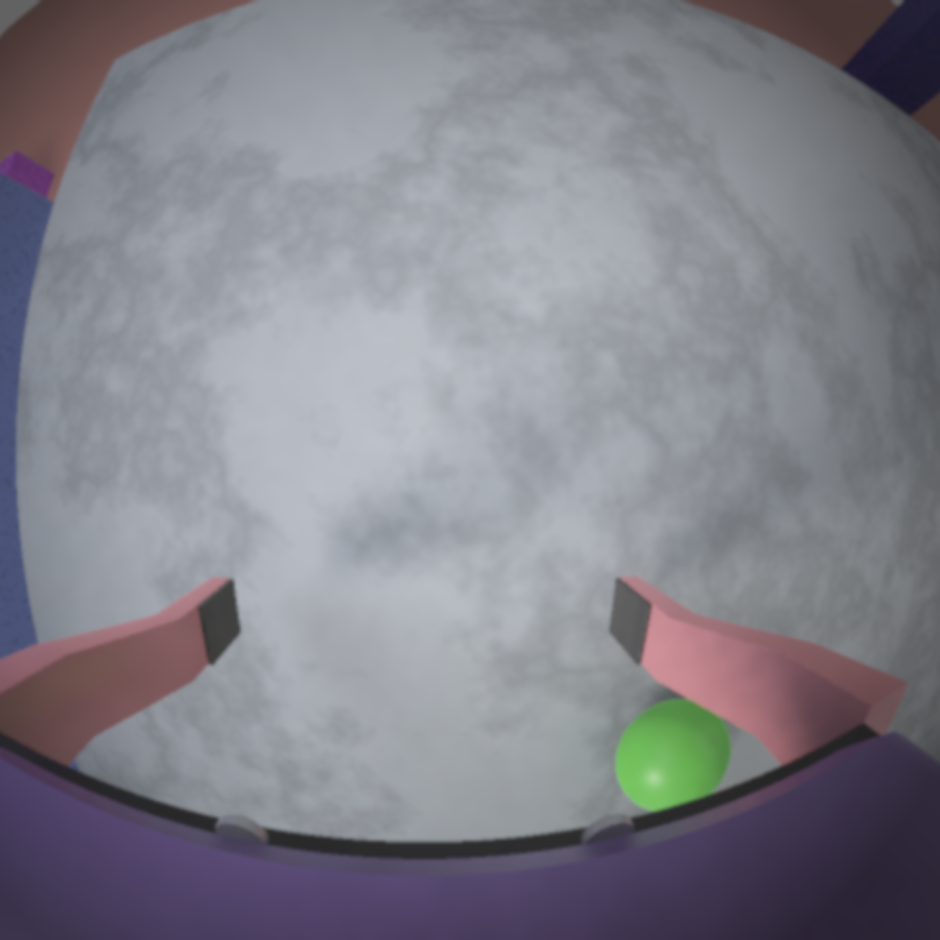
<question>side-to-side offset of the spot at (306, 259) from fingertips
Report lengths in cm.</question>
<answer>To line the gripper up with the spot at (306, 259), it needs to move 4.1 centimetres to the left.</answer>
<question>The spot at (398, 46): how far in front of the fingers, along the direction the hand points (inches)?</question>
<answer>Counting only the direction the gripper points, the spot at (398, 46) is ahead of the jaw tips by 1.5 inches.</answer>
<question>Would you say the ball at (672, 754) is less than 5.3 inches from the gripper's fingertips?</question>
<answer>yes</answer>
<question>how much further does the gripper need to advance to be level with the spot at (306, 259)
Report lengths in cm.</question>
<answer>For the fingertips to be even with the spot at (306, 259), the arm must advance 3.4 centimetres.</answer>
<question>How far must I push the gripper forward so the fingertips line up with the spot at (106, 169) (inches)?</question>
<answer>The fingertips would come level with the spot at (106, 169) after a forward move of 2.0 inches.</answer>
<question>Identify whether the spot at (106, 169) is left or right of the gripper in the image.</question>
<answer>In the photo, the spot at (106, 169) is found to the left of the gripper.</answer>
